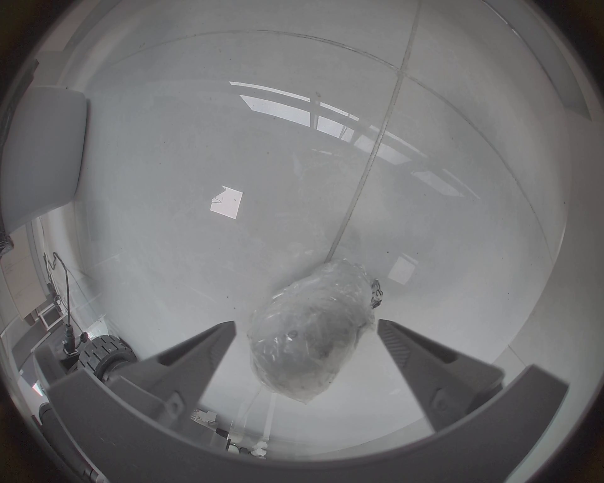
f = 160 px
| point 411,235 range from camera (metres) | 0.111 |
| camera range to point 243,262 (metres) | 0.126 |
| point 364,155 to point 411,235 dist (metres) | 0.070 |
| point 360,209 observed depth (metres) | 0.111 |
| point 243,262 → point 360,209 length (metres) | 0.098 |
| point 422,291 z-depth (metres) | 0.119 |
